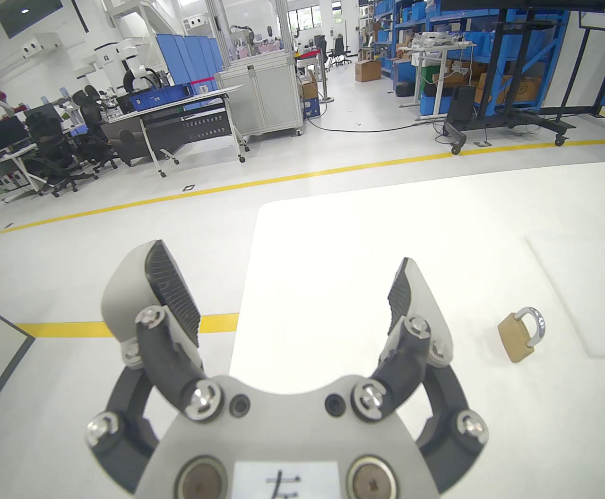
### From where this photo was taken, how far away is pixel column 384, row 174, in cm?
Estimated at 190.3 cm.

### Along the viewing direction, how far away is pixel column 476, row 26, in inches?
About 99.8 in.

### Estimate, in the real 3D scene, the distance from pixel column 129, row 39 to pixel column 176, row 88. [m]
About 1.502 m, straight-line.

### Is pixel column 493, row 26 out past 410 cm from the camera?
No.

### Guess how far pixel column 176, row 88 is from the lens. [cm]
224.7 cm from the camera.

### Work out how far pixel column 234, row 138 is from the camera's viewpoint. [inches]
98.7 in, roughly.

